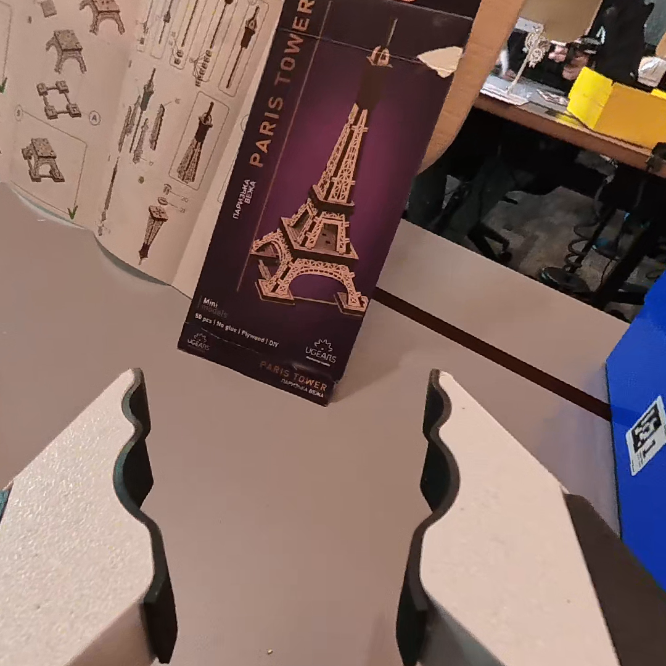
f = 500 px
sensor-to-surface at column 2, row 562 distance (m) = 0.065
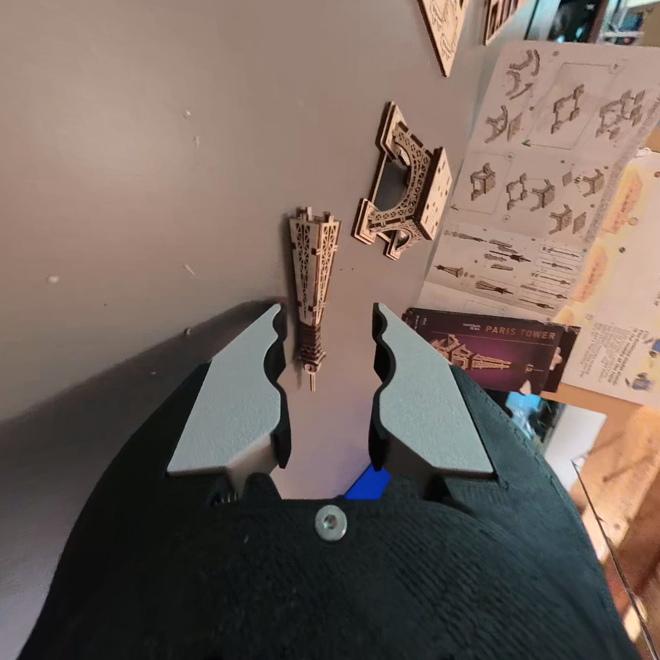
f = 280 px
sensor-to-surface at column 253, row 149 distance (m) = 0.112
